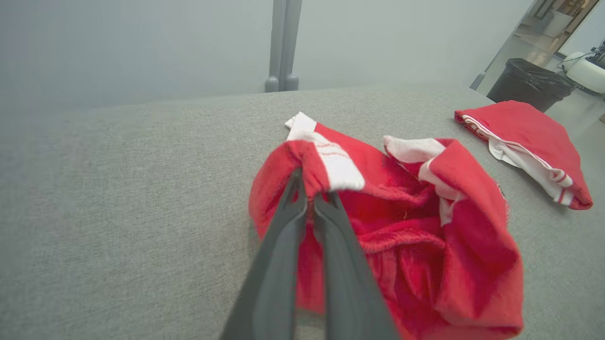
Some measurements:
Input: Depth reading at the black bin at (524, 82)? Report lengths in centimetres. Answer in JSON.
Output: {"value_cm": 87.6}
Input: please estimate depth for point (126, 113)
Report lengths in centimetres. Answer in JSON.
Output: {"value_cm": 29.0}
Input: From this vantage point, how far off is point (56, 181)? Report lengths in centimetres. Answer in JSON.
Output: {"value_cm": 19.5}
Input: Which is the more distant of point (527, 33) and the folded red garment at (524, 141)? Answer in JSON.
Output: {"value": "point (527, 33)"}
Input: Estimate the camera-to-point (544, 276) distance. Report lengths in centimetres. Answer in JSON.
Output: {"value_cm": 22.0}
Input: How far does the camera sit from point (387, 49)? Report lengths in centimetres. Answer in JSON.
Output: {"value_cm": 75.9}
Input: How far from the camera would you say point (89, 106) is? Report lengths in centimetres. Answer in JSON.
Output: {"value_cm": 52.0}
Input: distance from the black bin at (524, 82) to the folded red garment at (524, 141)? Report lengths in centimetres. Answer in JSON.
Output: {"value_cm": 82.0}
